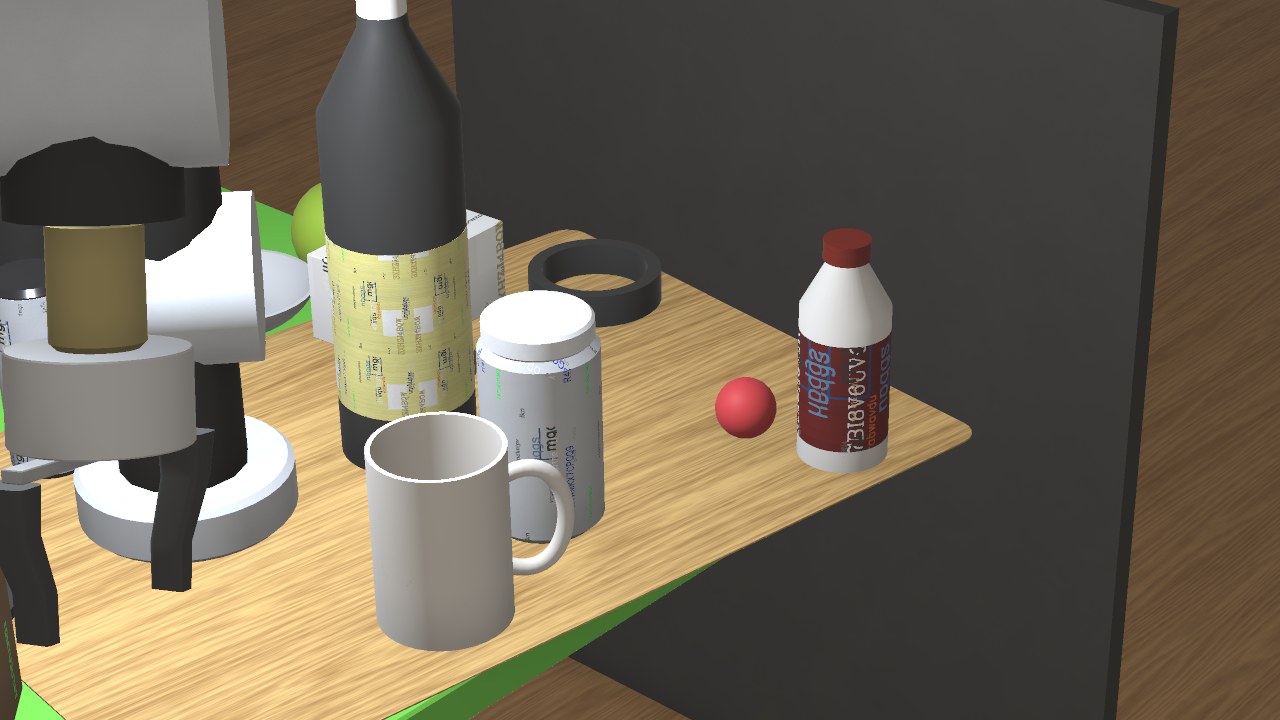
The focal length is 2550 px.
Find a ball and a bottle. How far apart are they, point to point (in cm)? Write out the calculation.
Ball: pixel (745, 407), depth: about 162.8 cm
Bottle: pixel (844, 359), depth: about 157.4 cm
Gap across the image: about 6.6 cm
Depth gap = 162.8 - 157.4 = 5.4 cm
Straight-line distance = sqrt(gap across the image^2 + depth gap^2) = sqrt(6.6^2 + 5.4^2) = 8.5 cm
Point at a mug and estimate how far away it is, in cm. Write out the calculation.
Location: (449, 529)
Opposite edges: (463, 413), (481, 643)
Apparent size = sqrt((481 - 463)^2 + (643 - 413)^2) = 231 px
Actual size: about 13.1 cm
Depth = focal length * actual size / apparent size = 2550 * 13.1 / 231 = 144.6 cm
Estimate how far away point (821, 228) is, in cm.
206.2
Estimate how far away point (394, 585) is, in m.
1.433
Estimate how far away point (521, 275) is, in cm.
187.1
